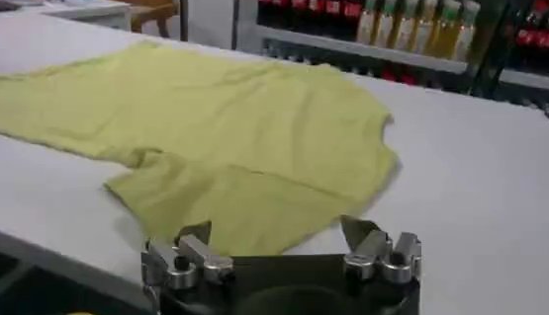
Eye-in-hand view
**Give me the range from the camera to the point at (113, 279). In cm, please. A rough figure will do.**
~21 cm

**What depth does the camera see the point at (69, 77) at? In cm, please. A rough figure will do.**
~49 cm

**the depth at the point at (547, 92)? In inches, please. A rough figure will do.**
~53 in

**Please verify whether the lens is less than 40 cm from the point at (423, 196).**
yes

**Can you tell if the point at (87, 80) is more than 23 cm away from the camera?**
yes

